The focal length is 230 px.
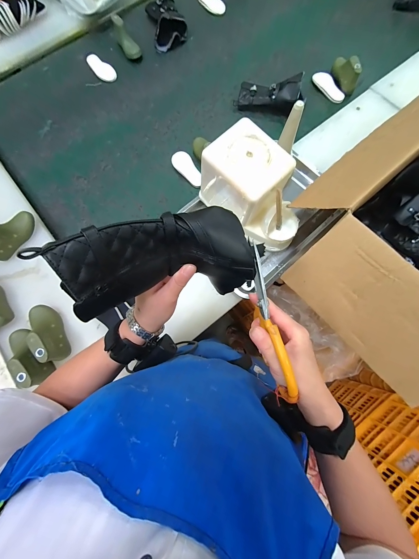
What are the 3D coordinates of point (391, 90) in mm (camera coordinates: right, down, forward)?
(551, -573, 694)

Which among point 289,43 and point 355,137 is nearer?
point 355,137

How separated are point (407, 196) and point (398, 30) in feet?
2.34

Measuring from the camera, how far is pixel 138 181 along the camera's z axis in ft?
2.29

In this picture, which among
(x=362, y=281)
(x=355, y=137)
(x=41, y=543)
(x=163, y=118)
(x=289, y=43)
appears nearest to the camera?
(x=41, y=543)

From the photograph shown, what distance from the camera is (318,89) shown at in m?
0.77

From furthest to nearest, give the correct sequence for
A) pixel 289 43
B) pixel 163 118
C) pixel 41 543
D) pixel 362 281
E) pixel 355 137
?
pixel 289 43
pixel 163 118
pixel 355 137
pixel 362 281
pixel 41 543

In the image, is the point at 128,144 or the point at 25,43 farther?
the point at 25,43

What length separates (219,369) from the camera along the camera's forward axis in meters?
0.33

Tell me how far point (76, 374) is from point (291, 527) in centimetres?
27.9

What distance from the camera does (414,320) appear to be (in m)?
0.35

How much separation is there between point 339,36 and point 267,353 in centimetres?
118.9

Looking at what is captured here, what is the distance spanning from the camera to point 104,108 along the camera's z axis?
751 millimetres

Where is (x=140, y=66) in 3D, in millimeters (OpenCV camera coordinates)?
(-244, -751, 808)

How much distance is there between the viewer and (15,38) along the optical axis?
773 mm

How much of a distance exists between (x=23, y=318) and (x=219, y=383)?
508mm

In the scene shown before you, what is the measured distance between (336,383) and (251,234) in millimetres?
1077

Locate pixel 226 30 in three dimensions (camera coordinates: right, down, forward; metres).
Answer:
(0.063, -0.912, 0.837)

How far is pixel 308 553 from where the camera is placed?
14.0 centimetres

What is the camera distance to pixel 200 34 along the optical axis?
82.8cm

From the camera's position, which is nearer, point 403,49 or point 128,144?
point 128,144

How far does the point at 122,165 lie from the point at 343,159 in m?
0.60

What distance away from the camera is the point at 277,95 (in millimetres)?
696
